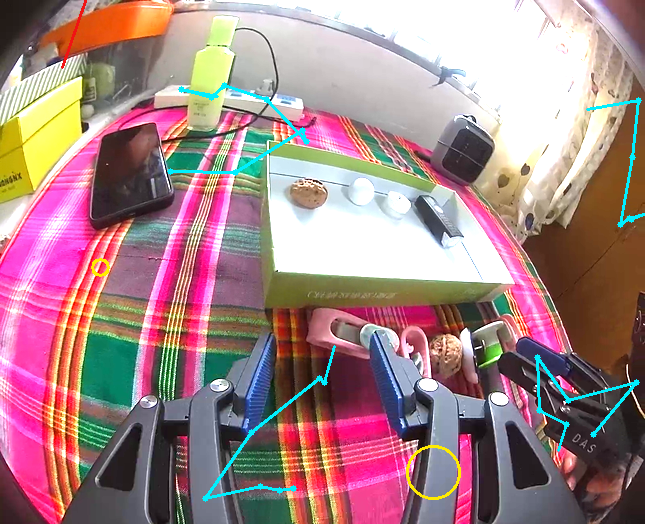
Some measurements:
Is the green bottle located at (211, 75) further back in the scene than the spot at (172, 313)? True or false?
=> True
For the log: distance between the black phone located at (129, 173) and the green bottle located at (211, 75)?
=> I'd say 15.1 cm.
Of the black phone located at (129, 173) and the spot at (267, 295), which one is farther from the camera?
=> Looks like the black phone located at (129, 173).
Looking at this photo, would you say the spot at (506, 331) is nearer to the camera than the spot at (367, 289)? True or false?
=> False
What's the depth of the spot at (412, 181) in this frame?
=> The depth is 25.8 cm.
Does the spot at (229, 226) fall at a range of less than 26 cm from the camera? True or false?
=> True
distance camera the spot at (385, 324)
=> It's 16.2 cm away.
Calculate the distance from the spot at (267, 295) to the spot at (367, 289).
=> Around 5.7 cm, point to point.
